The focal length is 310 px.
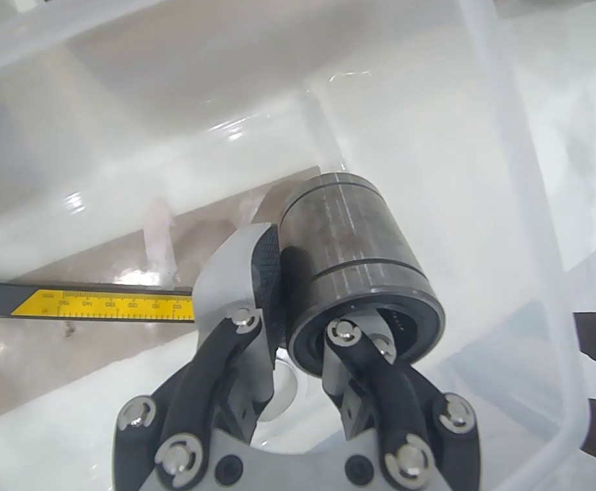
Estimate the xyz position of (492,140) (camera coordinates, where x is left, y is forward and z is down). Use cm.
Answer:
(-6.0, 9.5, -3.3)

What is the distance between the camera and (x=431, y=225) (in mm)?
199

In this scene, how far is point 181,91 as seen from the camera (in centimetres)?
13.5

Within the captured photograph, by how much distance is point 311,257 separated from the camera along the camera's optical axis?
0.359 ft

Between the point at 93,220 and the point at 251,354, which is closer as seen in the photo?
the point at 251,354

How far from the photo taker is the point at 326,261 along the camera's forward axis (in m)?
0.104

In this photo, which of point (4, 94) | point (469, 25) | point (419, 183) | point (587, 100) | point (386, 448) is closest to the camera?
point (386, 448)

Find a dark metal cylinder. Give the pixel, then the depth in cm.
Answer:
(352,259), 10.2 cm

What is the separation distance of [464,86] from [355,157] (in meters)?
0.087

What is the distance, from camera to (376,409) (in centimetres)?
7.2

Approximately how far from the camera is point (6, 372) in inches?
5.54

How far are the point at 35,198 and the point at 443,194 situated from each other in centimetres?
22.4

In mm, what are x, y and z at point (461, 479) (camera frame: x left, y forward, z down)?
(-34, 61, 48)

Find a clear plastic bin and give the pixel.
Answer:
(508,108)

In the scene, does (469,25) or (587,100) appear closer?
(469,25)

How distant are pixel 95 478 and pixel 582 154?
15.56 inches

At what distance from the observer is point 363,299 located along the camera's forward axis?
0.094 metres

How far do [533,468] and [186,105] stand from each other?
8.56 inches

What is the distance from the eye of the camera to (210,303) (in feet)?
0.346
